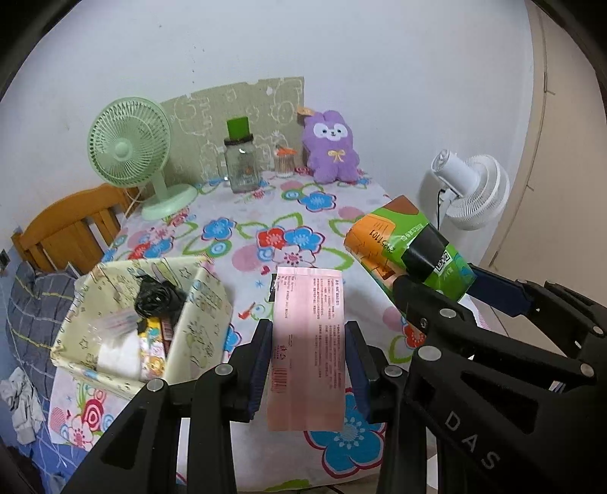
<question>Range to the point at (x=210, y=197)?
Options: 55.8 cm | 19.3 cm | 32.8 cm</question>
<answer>55.8 cm</answer>
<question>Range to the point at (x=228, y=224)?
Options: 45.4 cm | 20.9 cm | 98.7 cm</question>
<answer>45.4 cm</answer>
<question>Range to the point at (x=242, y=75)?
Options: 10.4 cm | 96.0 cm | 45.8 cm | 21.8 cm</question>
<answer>45.8 cm</answer>
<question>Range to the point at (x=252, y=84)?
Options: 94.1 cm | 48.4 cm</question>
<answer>48.4 cm</answer>
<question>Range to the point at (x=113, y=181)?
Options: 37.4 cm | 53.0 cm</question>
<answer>37.4 cm</answer>
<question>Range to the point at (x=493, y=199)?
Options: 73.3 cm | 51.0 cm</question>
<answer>51.0 cm</answer>
